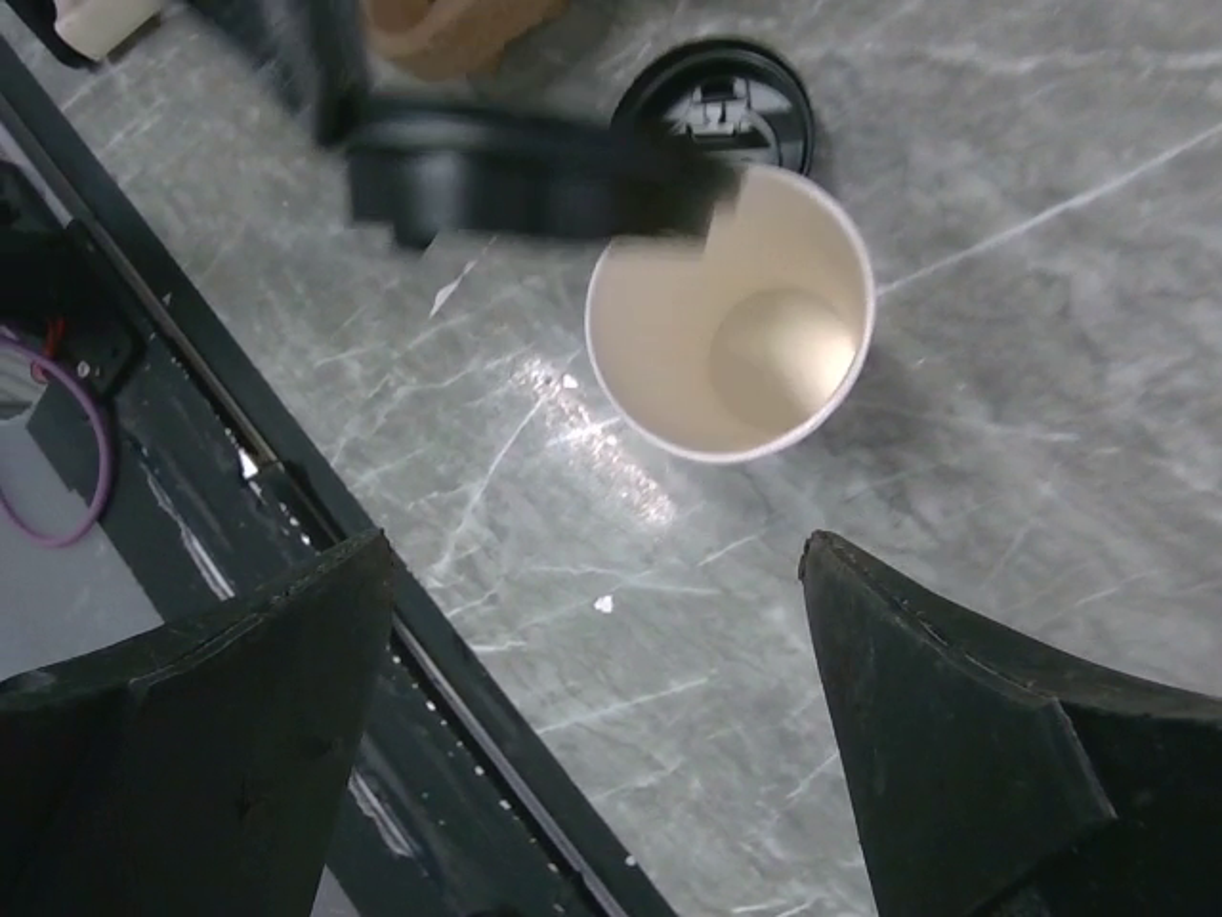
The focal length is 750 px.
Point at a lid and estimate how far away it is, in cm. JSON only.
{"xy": [728, 94], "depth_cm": 33.7}
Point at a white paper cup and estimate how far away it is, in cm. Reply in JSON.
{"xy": [732, 342], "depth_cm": 32.9}
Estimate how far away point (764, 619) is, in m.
0.33
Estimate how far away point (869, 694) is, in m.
0.11
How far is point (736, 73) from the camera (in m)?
0.33
